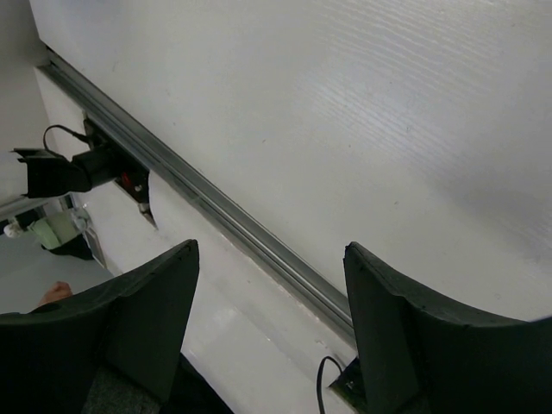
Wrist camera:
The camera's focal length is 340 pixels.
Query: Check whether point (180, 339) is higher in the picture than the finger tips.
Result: No
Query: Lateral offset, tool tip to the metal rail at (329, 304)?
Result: Right by 0.06 m
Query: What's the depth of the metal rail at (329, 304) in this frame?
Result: About 0.40 m
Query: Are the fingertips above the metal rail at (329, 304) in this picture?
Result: Yes
